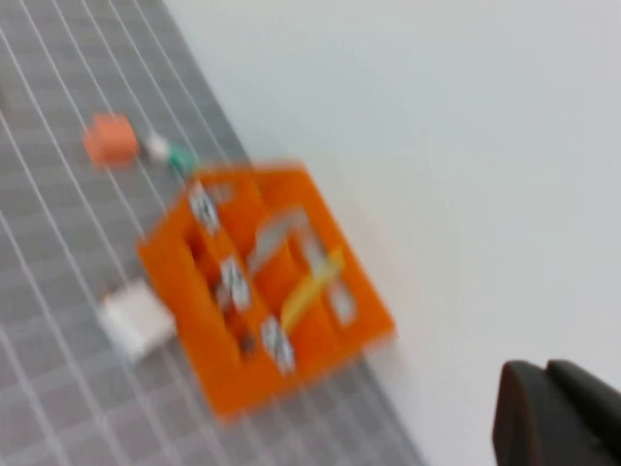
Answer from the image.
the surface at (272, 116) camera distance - 73 cm
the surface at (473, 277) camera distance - 59 cm
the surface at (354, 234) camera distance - 68 cm
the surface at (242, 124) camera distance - 77 cm
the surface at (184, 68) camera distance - 81 cm
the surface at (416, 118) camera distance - 60 cm
